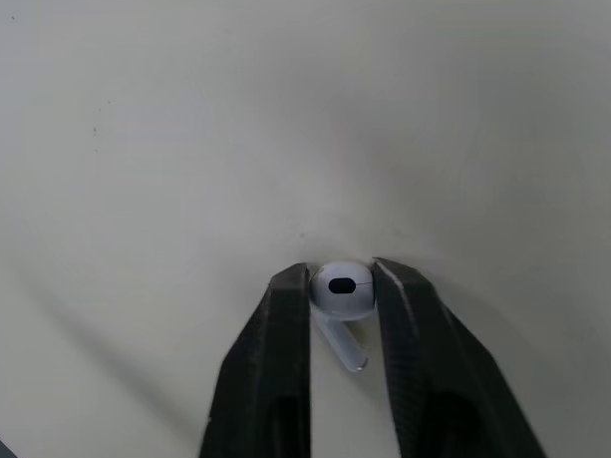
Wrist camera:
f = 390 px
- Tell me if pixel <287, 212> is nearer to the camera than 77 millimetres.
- no
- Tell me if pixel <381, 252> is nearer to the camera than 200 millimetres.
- yes
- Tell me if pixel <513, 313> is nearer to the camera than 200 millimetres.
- yes
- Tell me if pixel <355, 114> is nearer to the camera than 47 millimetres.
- no
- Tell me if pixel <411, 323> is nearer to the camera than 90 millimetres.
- yes
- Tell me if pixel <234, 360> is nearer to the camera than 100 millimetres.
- yes
